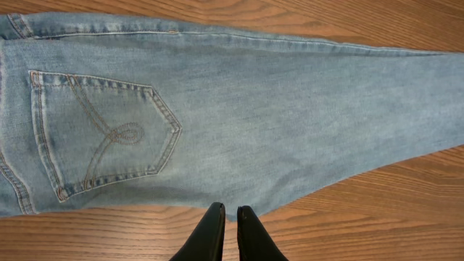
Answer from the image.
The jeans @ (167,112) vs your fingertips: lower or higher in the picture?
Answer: higher
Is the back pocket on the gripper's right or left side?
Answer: left
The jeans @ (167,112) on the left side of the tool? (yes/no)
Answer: yes
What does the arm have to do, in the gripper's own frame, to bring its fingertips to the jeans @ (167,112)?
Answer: left by 0.083 m, down by 0.039 m, forward by 0.210 m
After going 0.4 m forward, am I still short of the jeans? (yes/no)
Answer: no
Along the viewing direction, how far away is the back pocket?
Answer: about 0.283 m
